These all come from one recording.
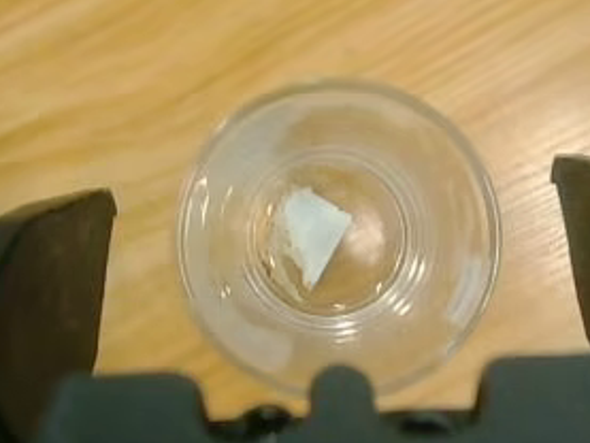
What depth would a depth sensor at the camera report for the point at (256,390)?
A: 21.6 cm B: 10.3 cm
A
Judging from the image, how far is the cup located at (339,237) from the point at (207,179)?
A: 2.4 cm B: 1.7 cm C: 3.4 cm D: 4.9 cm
D
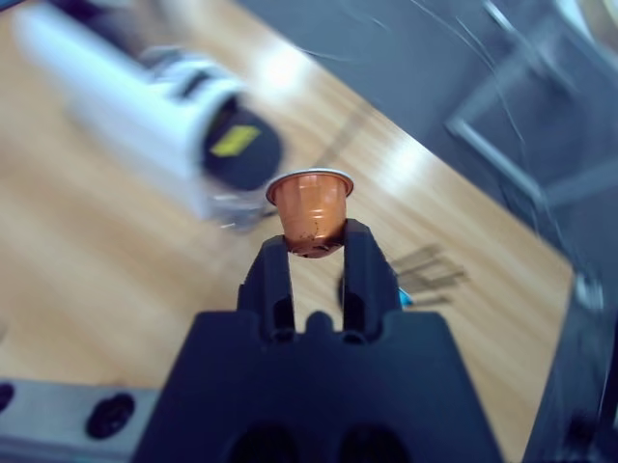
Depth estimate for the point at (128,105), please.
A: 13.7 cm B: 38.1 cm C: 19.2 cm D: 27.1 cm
D
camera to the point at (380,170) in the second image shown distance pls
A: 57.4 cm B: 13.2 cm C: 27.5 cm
A
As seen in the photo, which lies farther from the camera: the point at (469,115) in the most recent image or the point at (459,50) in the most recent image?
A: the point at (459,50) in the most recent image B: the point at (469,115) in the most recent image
A
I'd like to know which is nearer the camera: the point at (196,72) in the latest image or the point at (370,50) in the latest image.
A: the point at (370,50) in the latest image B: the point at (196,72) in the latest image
B
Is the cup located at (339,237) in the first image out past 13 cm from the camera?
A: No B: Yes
B
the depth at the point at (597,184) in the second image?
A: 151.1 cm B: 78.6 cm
A
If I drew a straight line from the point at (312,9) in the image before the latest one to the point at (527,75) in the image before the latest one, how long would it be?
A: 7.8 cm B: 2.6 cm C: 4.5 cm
A
